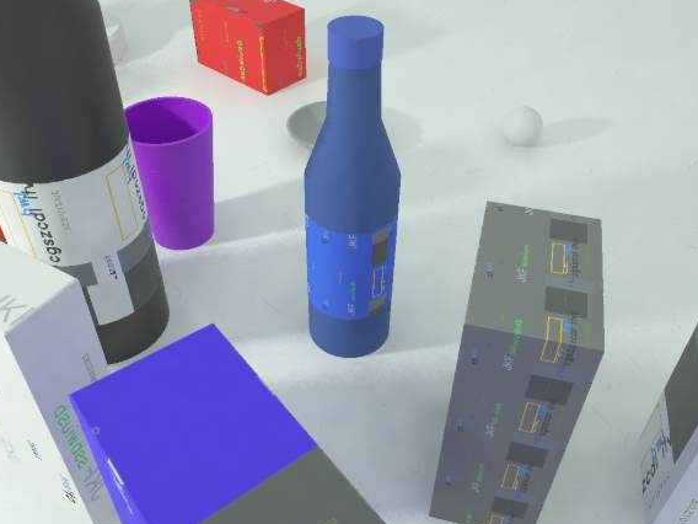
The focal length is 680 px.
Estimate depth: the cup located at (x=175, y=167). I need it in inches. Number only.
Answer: 20.2
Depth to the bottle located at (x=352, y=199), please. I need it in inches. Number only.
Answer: 15.7
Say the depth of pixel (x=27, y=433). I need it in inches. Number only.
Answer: 13.8
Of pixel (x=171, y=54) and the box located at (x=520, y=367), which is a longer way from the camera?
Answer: pixel (x=171, y=54)
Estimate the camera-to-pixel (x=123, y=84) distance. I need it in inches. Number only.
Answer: 31.3
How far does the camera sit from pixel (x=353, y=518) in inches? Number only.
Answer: 7.8
